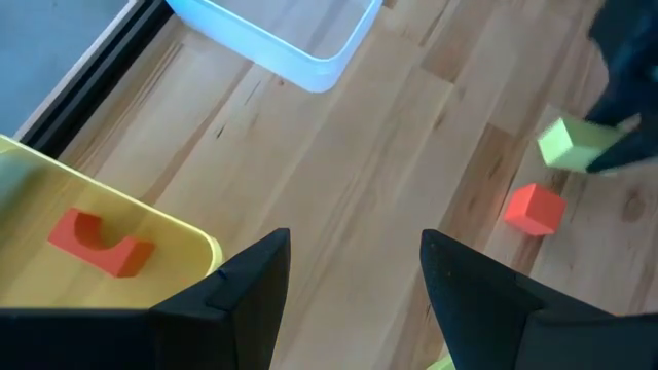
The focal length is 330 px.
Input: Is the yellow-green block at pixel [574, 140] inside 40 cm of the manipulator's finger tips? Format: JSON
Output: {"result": true}
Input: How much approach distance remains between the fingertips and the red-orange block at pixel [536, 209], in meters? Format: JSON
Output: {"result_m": 0.153}
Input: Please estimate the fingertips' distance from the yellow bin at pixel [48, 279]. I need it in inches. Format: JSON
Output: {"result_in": 11.3}
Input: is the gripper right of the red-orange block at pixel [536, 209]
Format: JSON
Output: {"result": false}
